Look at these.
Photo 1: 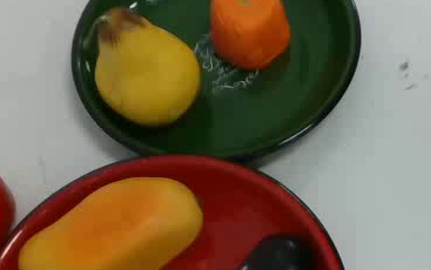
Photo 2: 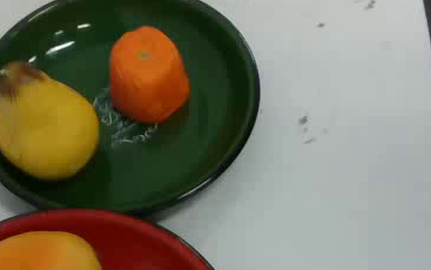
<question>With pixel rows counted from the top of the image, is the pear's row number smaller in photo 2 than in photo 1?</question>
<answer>no</answer>
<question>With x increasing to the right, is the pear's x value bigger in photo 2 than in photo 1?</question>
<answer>no</answer>
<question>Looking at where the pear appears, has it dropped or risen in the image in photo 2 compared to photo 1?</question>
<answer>dropped</answer>
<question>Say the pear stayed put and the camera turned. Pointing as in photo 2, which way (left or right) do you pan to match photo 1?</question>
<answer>left</answer>
